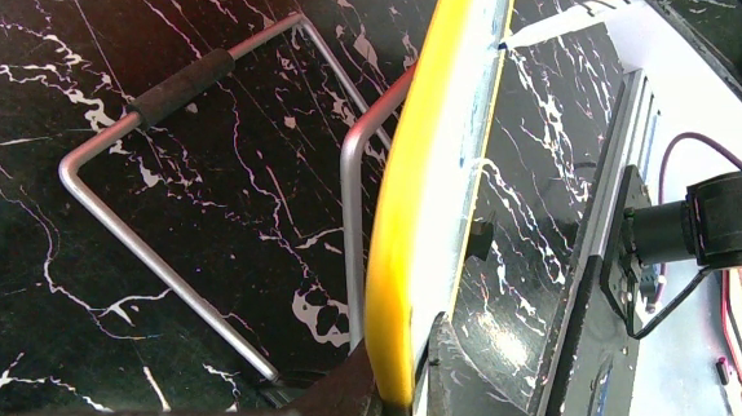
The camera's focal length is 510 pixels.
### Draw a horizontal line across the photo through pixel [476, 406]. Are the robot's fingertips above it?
Yes

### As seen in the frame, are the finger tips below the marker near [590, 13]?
Yes

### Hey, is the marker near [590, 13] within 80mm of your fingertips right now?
No

